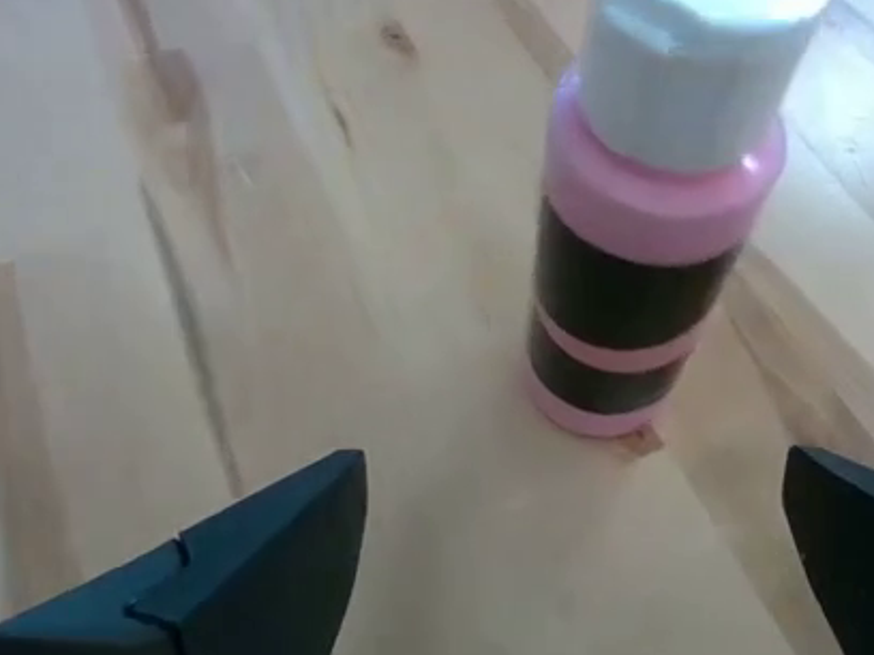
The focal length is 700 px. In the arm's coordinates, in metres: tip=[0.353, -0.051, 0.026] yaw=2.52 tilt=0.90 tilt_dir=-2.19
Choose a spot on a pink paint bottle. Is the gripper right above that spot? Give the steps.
Pink paint bottle: pixel (660, 242)
Spot straight below the gripper: (579, 552)
Error right in the picture ≈ 0.009 m
Error up in the picture ≈ 0.022 m
Picture right, in the arm's axes = (cos(yaw), sin(yaw)) = (cos(2.52), sin(2.52)) = (-0.813, 0.582)
Picture up, in the arm's axes = (-sin(yaw), cos(yaw)) = (-0.582, -0.813)
Move = error right × picture right + error up × picture up = 0.009 × (-0.813, 0.582) + 0.022 × (-0.582, -0.813) = (-0.020, -0.013) m
Goal = tip + move = (0.353, -0.051) + (-0.020, -0.013) = (0.333, -0.064) m
Length of the move = √((-0.020)² + (-0.013)²) = 0.024 m
Lined up (within 0.02 m)? 0.024 ≥ 0.02, so no
